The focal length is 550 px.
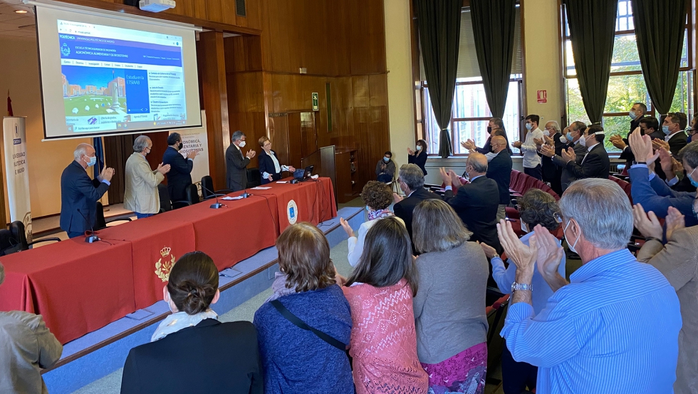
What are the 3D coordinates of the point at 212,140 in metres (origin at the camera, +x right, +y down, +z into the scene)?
(-2.19, -0.90, 8.87)

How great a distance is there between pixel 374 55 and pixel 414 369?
950 centimetres

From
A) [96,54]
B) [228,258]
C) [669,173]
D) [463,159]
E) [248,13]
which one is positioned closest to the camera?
[669,173]

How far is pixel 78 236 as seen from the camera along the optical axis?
4.52 m

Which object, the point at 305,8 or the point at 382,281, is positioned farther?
the point at 305,8

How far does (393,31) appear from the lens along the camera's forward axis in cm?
1107

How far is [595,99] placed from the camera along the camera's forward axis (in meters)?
9.63

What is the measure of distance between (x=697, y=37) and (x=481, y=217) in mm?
6951

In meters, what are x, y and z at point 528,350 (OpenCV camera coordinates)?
(0.52, 0.44, 1.60)

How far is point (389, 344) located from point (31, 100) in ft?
32.3

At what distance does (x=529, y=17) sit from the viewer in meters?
9.97

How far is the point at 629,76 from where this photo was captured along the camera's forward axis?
9.60 m

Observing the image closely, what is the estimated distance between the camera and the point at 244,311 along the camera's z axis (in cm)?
503

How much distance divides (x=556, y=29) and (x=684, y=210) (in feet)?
24.6

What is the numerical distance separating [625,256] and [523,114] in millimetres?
9162

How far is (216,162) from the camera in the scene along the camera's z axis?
353 inches

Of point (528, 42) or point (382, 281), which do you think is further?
point (528, 42)

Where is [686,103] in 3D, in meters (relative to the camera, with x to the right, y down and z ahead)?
(5.67, -1.57, 9.29)

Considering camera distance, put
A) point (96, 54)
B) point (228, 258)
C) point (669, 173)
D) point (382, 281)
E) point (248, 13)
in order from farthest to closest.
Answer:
point (248, 13) → point (96, 54) → point (228, 258) → point (669, 173) → point (382, 281)

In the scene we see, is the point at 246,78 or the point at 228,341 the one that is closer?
the point at 228,341

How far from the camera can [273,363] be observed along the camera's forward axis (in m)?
2.13

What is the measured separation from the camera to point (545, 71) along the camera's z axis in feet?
32.8

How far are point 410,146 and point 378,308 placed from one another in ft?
29.9
